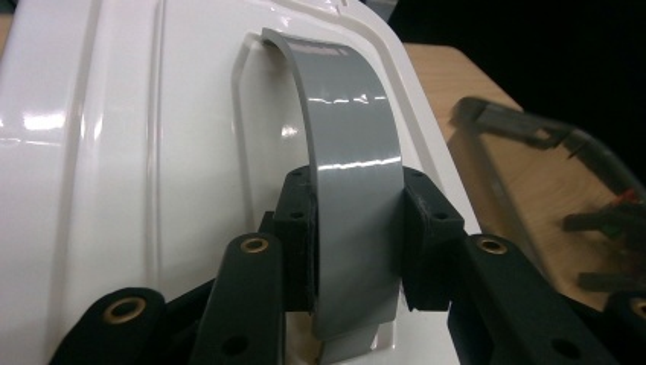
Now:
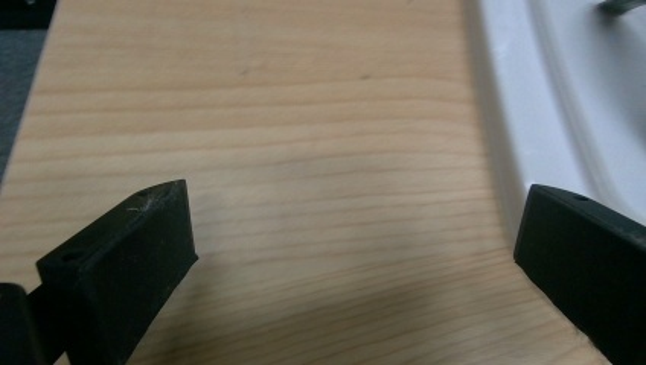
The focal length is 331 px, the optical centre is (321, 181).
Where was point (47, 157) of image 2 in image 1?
out of view
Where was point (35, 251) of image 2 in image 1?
out of view
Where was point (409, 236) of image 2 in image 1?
out of view
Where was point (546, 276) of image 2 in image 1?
on the gripper
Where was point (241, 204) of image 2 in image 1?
out of view
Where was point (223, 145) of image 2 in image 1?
out of view
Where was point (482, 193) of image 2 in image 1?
out of view
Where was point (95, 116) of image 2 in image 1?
out of view
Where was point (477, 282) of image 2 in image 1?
out of view
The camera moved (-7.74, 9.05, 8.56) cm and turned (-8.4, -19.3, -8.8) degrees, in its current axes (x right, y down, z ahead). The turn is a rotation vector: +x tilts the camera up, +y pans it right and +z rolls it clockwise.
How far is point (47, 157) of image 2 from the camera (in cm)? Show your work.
Same point in image 1: out of view, so can't triangulate
Estimated depth ≈ 11.4 cm
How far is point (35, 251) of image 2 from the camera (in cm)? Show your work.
Same point in image 1: out of view, so can't triangulate
Estimated depth ≈ 9.9 cm
